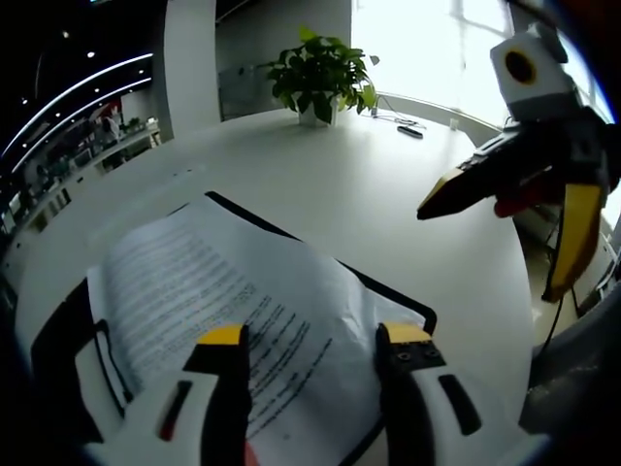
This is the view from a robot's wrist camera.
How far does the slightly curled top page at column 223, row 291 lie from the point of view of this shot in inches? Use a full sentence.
From the viewpoint of this photo, the slightly curled top page at column 223, row 291 is 5.6 in away.
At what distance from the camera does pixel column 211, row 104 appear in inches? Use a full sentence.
The z-distance from the camera to pixel column 211, row 104 is 82.3 in.
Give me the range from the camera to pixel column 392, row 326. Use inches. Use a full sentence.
Along the camera's viewing axis, pixel column 392, row 326 is 3.9 in out.
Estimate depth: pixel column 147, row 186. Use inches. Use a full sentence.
The distance between the lens and pixel column 147, row 186 is 12.7 in.
